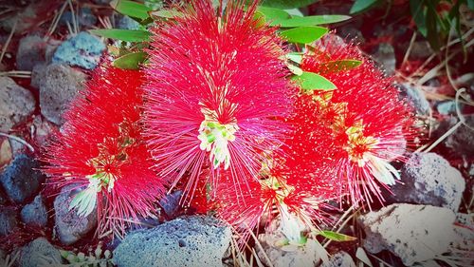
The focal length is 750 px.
**Where along the depth axis is the point at <209, 207>, counting from the camera? Reply in plain English.**
It's 478 millimetres away.

**The gray rock near <410, 231> and the point at <119, 90>: distance? Reply in plain English.**
Estimated: 206 millimetres.

**From where this photo was taken, how far away is the large red flower head near <347, 124>? Reply in plain English.**
About 471 millimetres.

